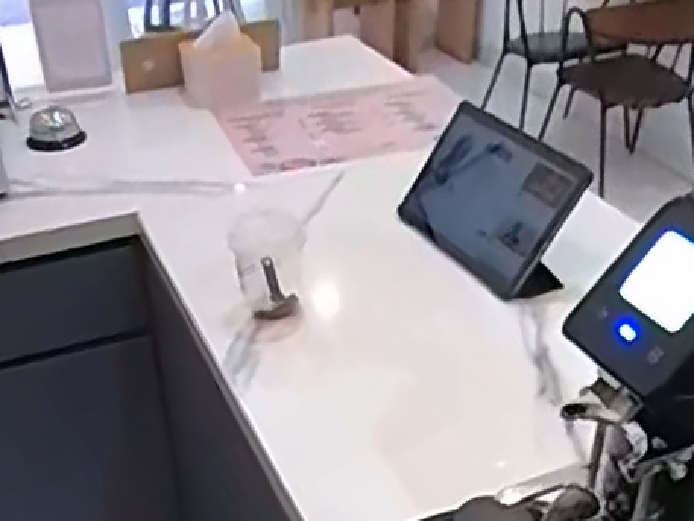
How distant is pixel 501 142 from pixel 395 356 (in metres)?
0.362

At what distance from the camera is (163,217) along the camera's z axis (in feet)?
4.204

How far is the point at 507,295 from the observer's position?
106.4 cm

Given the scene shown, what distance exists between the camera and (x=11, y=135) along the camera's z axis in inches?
56.56

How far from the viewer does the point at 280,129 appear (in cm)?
152.6

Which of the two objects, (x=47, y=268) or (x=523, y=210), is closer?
(x=523, y=210)

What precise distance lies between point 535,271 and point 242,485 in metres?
0.789

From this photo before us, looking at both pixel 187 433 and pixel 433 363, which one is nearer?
pixel 433 363

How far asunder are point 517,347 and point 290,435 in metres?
0.258

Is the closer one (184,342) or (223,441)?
(184,342)

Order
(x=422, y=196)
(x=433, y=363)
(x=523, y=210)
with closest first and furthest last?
1. (x=433, y=363)
2. (x=523, y=210)
3. (x=422, y=196)

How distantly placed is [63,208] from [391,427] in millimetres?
607

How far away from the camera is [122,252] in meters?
1.281

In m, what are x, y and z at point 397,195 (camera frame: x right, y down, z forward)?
(0.066, -0.085, 1.249)

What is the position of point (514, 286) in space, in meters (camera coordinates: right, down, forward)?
(0.190, 0.031, 1.055)

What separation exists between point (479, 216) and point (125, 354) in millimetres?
597

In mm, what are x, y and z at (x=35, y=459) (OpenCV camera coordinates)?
(-500, 319, 1420)

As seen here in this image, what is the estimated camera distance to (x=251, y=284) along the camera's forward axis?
1.048 m

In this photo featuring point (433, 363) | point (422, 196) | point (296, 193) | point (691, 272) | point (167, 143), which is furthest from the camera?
point (167, 143)

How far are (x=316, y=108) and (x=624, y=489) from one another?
105.1 centimetres

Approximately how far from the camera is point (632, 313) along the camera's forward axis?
1.832ft

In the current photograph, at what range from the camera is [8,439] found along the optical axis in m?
1.374

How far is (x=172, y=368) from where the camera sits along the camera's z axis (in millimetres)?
1440
